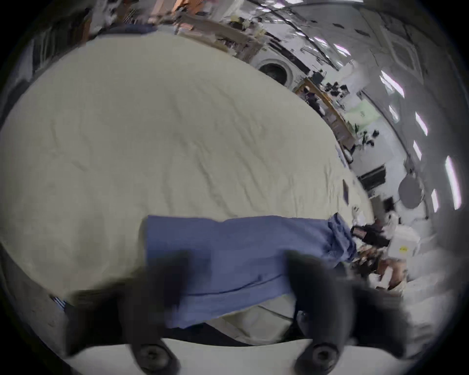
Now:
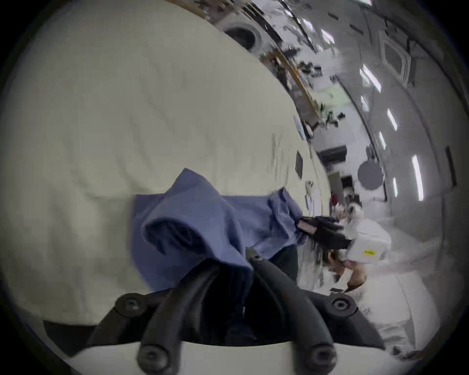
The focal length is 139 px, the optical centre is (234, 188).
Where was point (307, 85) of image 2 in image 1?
[339, 107]
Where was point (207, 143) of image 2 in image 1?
[289, 181]
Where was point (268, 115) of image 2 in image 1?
[318, 152]
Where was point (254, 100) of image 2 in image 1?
[307, 140]
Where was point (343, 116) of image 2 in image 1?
[377, 133]
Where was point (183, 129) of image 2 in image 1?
[275, 171]
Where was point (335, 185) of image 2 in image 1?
[378, 210]
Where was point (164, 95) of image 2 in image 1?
[258, 145]
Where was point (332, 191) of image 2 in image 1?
[375, 216]
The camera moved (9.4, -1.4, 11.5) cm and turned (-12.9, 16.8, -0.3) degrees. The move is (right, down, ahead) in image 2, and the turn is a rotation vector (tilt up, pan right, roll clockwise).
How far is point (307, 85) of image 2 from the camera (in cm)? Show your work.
In image 1: (339, 107)
Lens distortion: too large to triangulate
Estimated depth ≈ 331.4 cm
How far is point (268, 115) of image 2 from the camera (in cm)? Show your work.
In image 1: (318, 152)
Lens distortion: too large to triangulate
Estimated depth ≈ 52.6 cm
